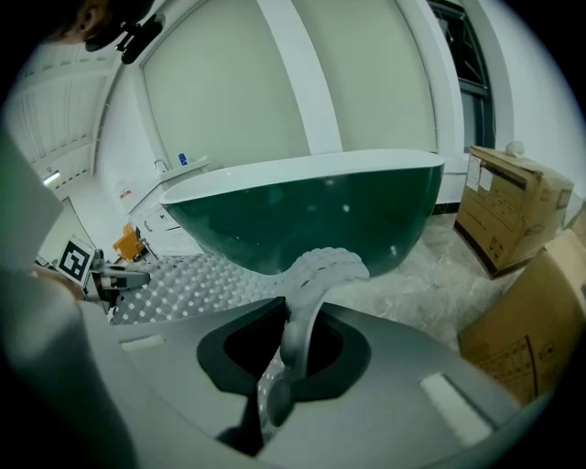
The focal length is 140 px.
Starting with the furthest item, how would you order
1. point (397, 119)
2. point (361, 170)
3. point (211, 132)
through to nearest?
1. point (211, 132)
2. point (397, 119)
3. point (361, 170)

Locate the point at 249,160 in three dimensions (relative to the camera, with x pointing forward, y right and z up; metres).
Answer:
(1.001, -0.349, 0.554)

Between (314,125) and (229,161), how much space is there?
0.743 metres

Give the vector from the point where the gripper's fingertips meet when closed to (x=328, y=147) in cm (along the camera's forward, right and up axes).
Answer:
(63.0, 21.2, 55.0)

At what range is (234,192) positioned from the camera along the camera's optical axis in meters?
0.309

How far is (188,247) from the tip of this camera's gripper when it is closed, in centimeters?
105.7

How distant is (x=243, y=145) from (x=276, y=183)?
92.4 centimetres

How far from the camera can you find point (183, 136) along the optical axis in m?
0.938

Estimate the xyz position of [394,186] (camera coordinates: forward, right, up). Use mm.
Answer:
(278, 238, 105)

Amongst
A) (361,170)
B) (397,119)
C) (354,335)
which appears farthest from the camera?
(397,119)

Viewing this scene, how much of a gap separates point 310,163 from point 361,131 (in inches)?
16.44

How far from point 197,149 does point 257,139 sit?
24.42 inches

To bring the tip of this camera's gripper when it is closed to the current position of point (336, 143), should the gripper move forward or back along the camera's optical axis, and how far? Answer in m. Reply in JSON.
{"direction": "forward", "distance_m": 0.607}

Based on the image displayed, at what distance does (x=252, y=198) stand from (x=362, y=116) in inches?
35.42

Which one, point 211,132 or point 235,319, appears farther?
point 211,132

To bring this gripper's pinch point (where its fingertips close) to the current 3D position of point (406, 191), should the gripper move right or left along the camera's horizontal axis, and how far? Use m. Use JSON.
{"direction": "right", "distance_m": 0.290}

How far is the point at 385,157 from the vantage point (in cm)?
58.5

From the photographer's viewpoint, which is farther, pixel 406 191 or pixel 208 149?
pixel 208 149

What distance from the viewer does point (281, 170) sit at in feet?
2.585

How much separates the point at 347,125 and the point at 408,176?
713 millimetres

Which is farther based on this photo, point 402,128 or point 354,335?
point 402,128

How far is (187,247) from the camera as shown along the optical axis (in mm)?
854

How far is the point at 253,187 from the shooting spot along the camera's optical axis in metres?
0.300

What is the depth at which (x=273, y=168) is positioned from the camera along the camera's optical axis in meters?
0.791

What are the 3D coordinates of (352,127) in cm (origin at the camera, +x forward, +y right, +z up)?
(72.1, 37.7, 65.5)

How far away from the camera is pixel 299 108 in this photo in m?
0.643

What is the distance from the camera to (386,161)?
583 millimetres
